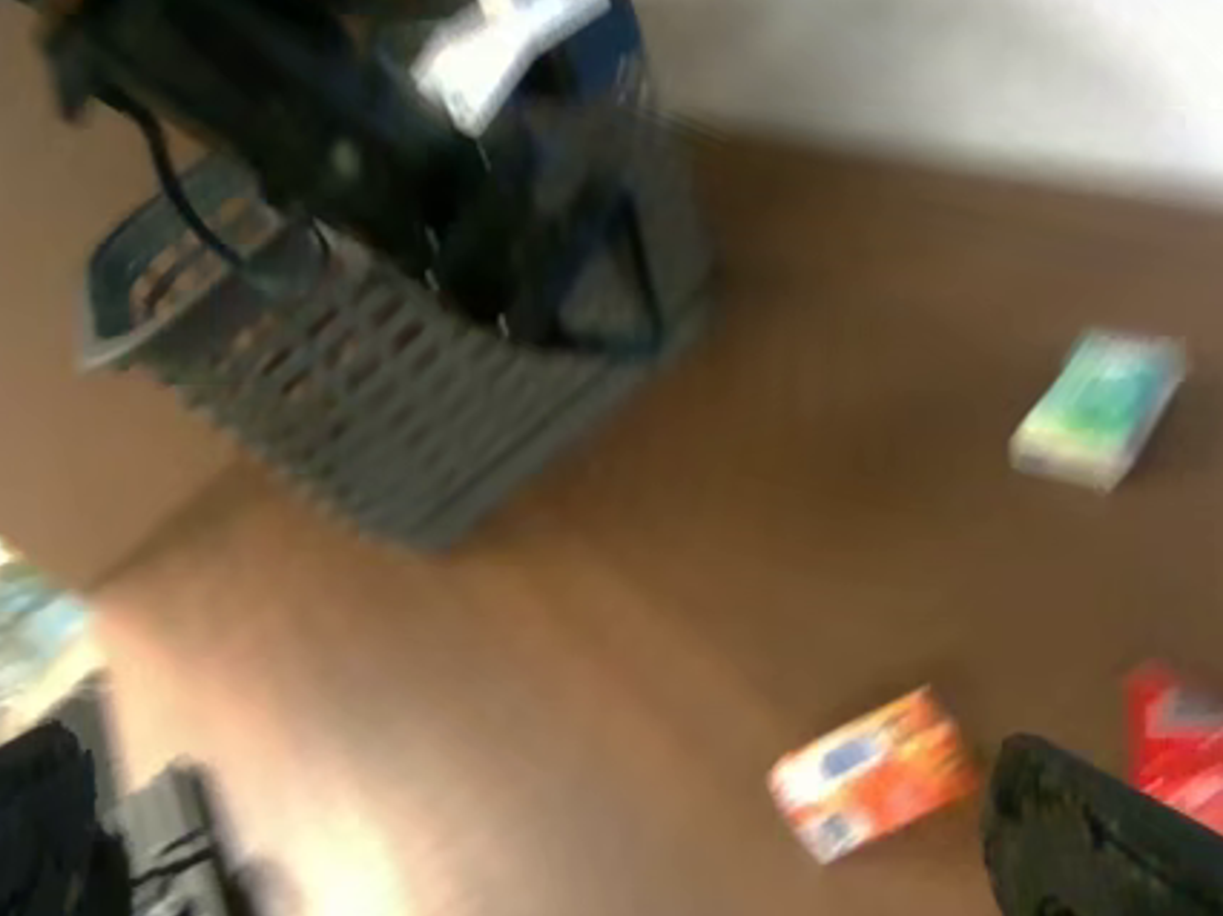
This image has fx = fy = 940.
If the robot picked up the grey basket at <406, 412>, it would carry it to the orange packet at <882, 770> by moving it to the right in the frame.
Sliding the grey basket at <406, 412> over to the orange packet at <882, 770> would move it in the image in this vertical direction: down.
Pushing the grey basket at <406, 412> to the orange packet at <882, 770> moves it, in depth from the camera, closer
